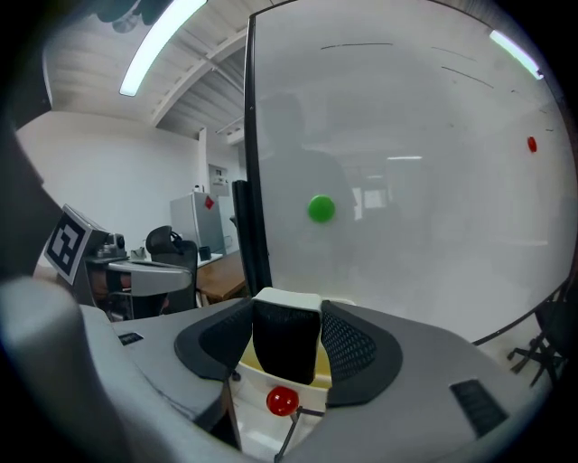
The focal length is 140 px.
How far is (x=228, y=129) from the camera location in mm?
2829

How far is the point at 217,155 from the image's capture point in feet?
9.368

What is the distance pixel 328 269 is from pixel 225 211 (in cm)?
336.4

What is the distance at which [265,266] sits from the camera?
0.691 feet

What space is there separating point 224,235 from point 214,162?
5.759 ft

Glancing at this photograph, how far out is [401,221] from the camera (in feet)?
0.465

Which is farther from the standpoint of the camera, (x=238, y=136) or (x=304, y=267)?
(x=238, y=136)

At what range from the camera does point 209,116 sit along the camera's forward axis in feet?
7.156

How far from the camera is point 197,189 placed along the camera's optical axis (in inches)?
82.71

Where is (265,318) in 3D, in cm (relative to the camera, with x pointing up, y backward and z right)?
(-6.4, -8.9, -1.6)

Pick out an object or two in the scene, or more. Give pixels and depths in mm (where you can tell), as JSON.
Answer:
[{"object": "green magnet", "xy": [321, 210], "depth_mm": 170}, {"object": "eraser", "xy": [286, 340]}, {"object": "red magnet", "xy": [282, 400]}]

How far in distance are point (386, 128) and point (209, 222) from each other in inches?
99.98

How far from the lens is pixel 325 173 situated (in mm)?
168

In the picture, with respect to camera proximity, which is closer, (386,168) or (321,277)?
(386,168)

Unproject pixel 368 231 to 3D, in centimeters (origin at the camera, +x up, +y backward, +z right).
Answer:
(-0.1, -15.7, 10.3)

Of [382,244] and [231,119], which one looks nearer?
[382,244]

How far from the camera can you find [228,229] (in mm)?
3175

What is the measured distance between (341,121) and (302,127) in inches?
2.21
